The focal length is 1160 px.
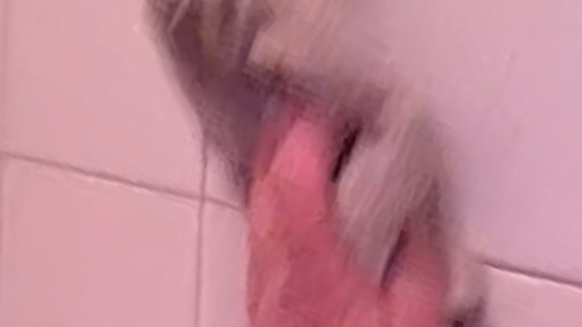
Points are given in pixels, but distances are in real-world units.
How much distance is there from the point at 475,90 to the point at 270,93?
0.067 meters

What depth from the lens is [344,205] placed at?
34.5 cm

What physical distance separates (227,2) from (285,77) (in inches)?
1.59

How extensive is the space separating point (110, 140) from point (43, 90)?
2.92 inches

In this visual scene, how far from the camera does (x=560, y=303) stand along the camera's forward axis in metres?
0.329

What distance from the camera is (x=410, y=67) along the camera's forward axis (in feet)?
1.137

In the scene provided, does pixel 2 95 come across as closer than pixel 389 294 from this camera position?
No

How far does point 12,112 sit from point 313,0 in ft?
1.236

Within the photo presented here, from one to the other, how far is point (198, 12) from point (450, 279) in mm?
127

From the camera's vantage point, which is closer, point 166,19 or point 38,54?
point 166,19

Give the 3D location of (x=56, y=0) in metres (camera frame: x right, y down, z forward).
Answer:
(-0.140, -0.097, 0.690)

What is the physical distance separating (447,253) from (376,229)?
24 mm

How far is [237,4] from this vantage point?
381 mm

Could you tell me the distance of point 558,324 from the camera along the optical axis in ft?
1.083

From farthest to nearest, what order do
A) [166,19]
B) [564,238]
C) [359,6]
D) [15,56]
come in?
1. [15,56]
2. [166,19]
3. [359,6]
4. [564,238]

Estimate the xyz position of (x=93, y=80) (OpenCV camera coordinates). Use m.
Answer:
(-0.126, -0.053, 0.742)

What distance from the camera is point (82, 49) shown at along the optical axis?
727 millimetres

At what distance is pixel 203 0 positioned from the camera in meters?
0.392

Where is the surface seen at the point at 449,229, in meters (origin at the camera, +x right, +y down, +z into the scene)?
(0.047, 0.020, 0.349)

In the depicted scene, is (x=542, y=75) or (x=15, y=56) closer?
(x=542, y=75)

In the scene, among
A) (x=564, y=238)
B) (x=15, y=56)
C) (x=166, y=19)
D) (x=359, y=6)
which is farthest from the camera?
(x=15, y=56)

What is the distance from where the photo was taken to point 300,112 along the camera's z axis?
0.357 m

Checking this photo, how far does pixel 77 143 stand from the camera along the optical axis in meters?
0.750
